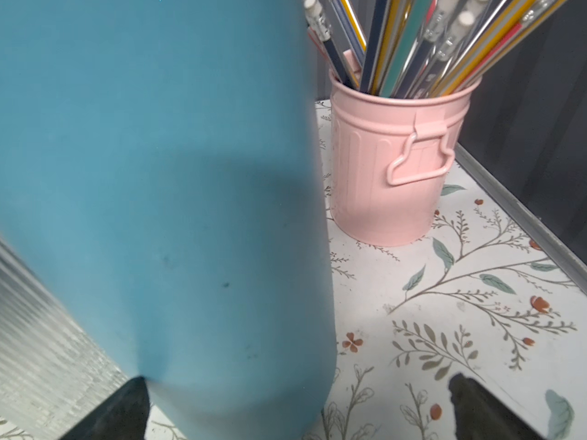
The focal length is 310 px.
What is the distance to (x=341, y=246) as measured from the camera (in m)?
0.246

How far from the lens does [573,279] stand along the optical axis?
0.688ft

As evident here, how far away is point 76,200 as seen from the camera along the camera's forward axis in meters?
0.054

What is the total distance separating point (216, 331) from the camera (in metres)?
0.082

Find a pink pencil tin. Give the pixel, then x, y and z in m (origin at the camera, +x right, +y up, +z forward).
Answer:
(395, 161), at (0.063, 0.034, 0.187)

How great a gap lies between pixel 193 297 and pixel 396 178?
0.525 ft

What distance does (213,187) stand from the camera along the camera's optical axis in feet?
0.191

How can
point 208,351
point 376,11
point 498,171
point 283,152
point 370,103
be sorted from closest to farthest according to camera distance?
point 283,152
point 208,351
point 376,11
point 370,103
point 498,171

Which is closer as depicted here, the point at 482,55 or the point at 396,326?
the point at 482,55

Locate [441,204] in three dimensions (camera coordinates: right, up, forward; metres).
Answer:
(0.132, 0.013, 0.266)

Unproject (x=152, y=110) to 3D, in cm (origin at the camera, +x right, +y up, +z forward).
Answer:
(-2.1, 1.5, 4.8)

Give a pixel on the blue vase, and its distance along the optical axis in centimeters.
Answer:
(127, 179), 5.3 centimeters

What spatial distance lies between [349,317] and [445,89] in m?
0.141

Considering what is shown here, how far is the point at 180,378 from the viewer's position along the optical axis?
95 millimetres

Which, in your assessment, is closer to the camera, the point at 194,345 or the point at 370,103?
the point at 194,345

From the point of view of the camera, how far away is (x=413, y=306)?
206 millimetres

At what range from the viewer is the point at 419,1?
13.3 centimetres

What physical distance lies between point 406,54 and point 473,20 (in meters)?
0.031

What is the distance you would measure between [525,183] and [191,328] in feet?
1.100
